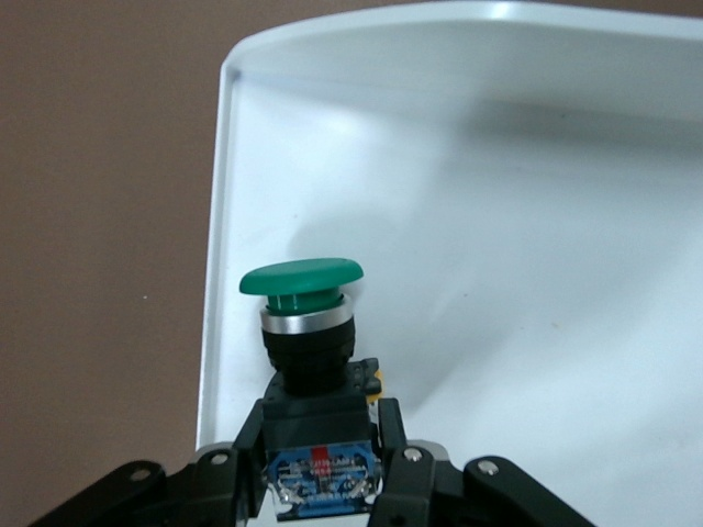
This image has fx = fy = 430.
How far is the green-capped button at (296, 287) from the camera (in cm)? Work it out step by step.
Actual size ~ 3.8 cm
Opposite edges: (254, 294), (360, 277)
Size in pixels = sqrt((360 - 254)**2 + (294 - 277)**2) = 107 px
Distance from the camera = focal length * actual size / size in pixels = 430 * 3.8 / 107 = 15.3 cm
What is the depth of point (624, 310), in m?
0.204
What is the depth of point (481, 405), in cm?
21.3
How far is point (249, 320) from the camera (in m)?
0.214
